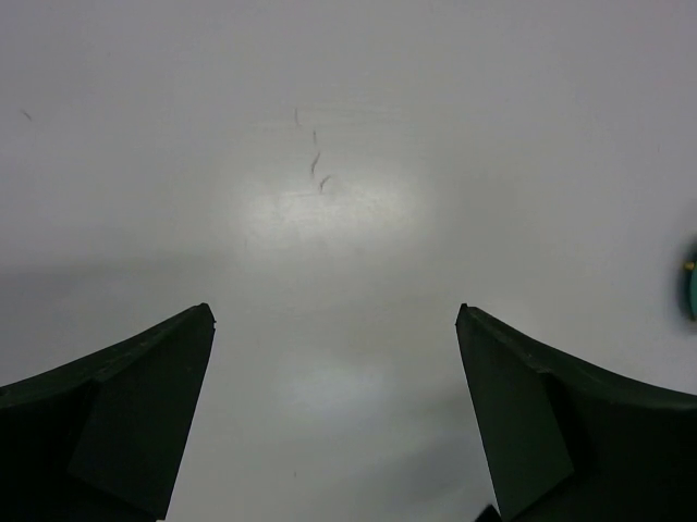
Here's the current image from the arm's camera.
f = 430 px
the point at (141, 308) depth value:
31.1 cm
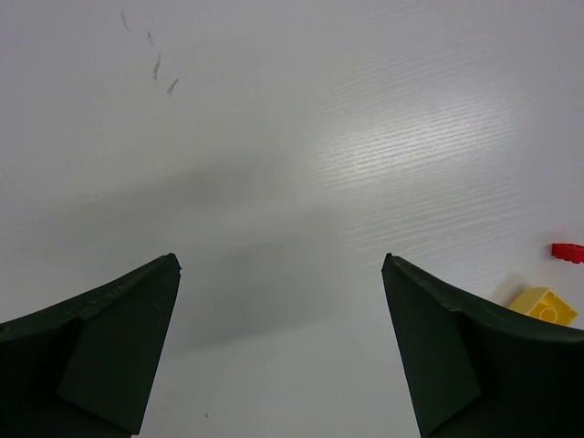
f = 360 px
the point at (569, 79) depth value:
26.1 cm
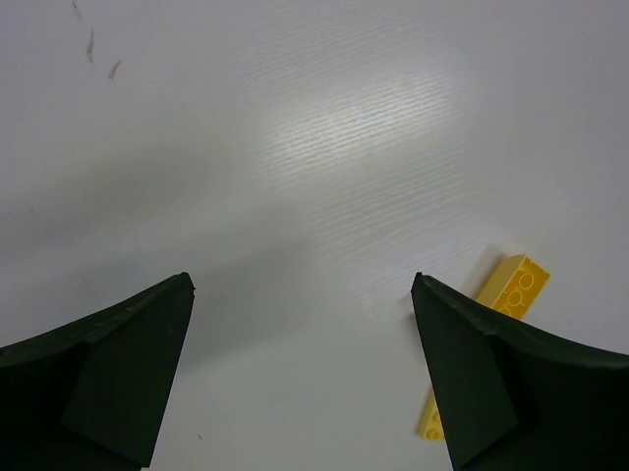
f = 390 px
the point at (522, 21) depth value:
28.1 cm
